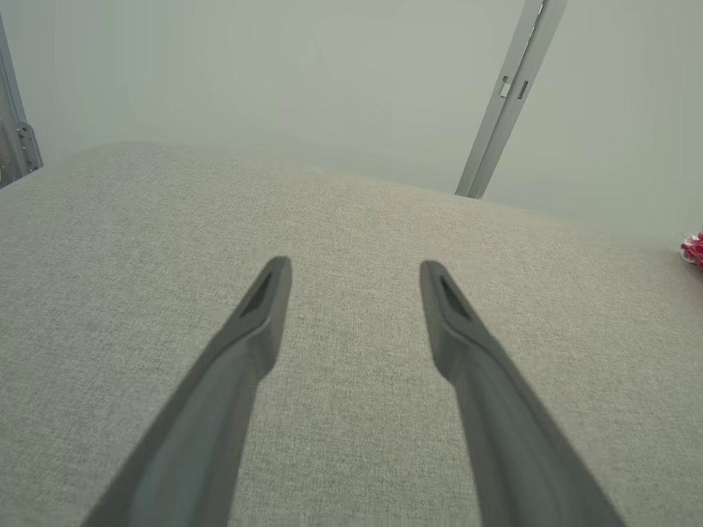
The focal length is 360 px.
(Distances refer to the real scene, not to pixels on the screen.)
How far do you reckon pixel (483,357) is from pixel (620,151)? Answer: Estimated: 0.826 meters.
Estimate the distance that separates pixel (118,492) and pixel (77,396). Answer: Somewhere around 0.162 meters.
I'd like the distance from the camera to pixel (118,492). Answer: About 0.052 meters.
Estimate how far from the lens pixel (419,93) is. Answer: 0.653 meters from the camera.
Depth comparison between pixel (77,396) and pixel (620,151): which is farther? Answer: Pixel (620,151) lies farther out.
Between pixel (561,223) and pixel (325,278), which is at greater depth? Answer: The farther one is pixel (561,223).
